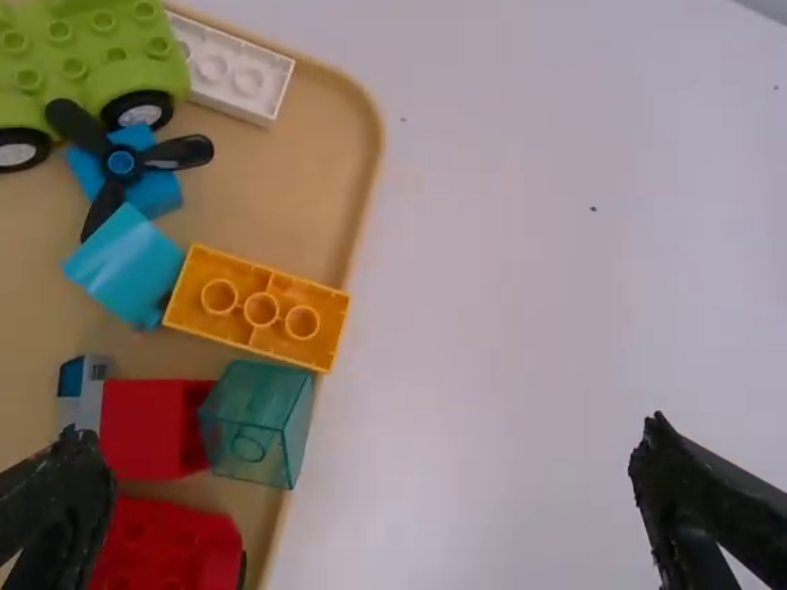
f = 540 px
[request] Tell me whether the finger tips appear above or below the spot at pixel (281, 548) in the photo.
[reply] above
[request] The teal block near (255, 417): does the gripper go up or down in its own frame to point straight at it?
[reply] down
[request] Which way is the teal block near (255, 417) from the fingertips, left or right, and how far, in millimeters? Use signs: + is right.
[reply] -37
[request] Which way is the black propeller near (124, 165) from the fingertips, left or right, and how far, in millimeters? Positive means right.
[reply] -87
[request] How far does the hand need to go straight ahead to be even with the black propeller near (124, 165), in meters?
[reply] 0.122
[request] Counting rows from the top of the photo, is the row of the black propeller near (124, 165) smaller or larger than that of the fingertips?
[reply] smaller
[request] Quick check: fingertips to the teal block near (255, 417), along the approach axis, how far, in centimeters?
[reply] 7.3
